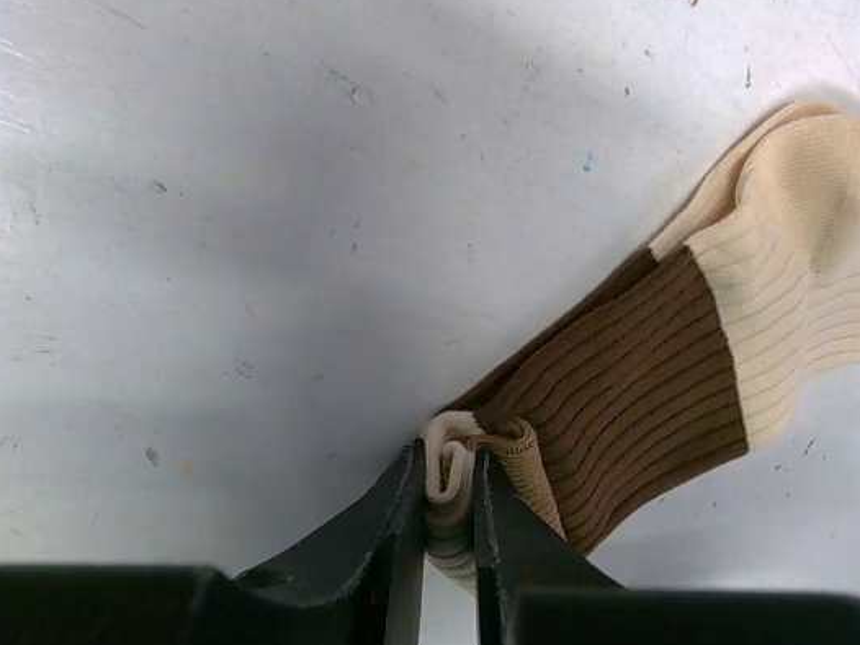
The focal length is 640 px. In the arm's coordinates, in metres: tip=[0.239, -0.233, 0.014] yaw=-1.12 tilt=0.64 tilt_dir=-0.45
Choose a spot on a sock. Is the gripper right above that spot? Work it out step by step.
Sock: at (837, 242)
Going straight down, the gripper lands at: (452, 462)
Offset right in the image ≈ 0.117 m
Offset up in the image ≈ 0.038 m
Image right, in the arm's axes = (cos(yaw), sin(yaw)) = (cos(-1.12), sin(-1.12)) = (0.436, -0.900)
Image up, in the arm's axes = (-sin(yaw), cos(yaw)) = (0.900, 0.436)
Move = offset right × image right + offset up × image up = 0.117 × (0.436, -0.900) + 0.038 × (0.900, 0.436) = (0.085, -0.089) m
Goal = tip + move = (0.239, -0.233) + (0.085, -0.089) = (0.324, -0.322) m
Distance to move = √(0.085² + (-0.089)²) = 0.123 m
Lined up (within 0.02 m)? 0.123 ≥ 0.02, so no
